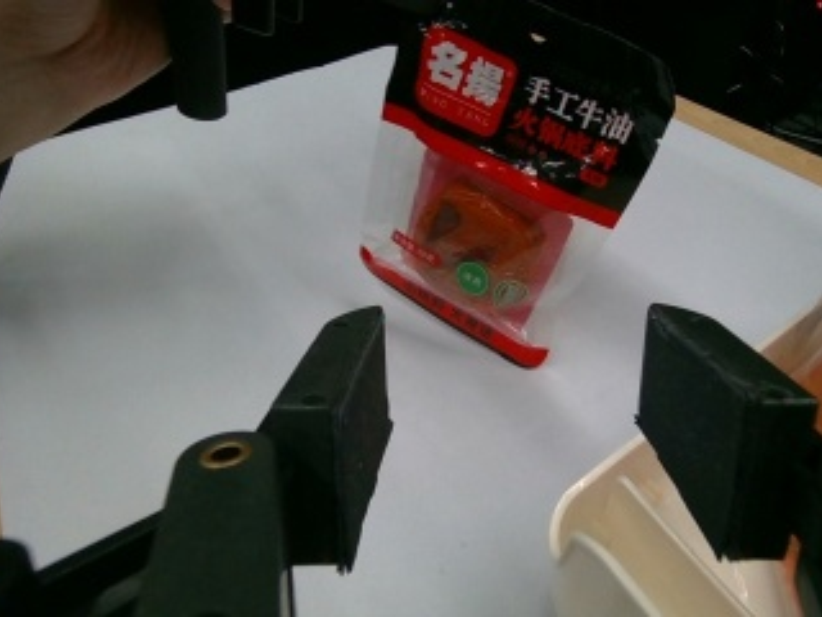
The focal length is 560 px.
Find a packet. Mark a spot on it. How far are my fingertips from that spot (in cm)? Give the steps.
Where the fingertips would meet: at (510, 351), depth ≈ 11.2 cm
Packet: at (530, 104), depth ≈ 21.9 cm
Ahead = object depth - fingertip depth = 21.9 - 11.2 = 10.7 cm
Right of the fingertips ≈ 1.7 cm
Down from the fingertips ≈ -8.9 cm
Distance = sqrt(ahead^2 + right^2 + down^2) = sqrt(10.7^2 + 1.7^2 + (-8.9)^2) = 14.0 cm
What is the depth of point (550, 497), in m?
0.237
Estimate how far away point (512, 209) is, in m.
0.246
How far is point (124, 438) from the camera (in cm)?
26.2
